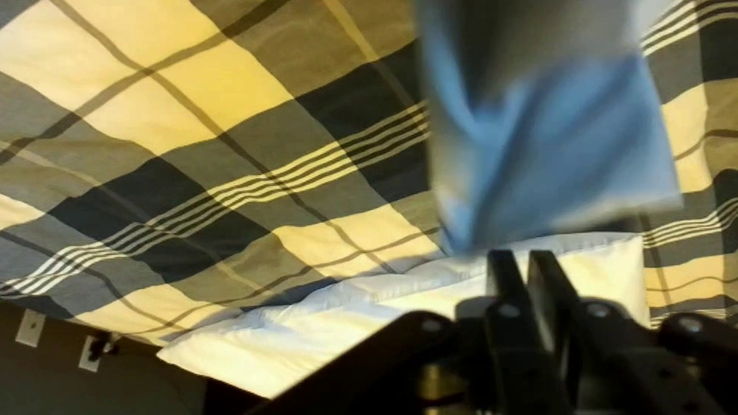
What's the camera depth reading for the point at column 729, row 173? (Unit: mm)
Roughly 544 mm
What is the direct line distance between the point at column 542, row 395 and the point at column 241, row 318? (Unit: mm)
Roughly 714 mm
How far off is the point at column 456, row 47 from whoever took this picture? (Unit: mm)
Roughly 431 mm
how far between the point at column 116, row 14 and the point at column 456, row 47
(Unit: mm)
Roughly 243 mm
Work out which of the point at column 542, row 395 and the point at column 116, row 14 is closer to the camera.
The point at column 542, row 395
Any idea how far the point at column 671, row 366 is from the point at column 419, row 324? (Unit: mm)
Roughly 49 mm
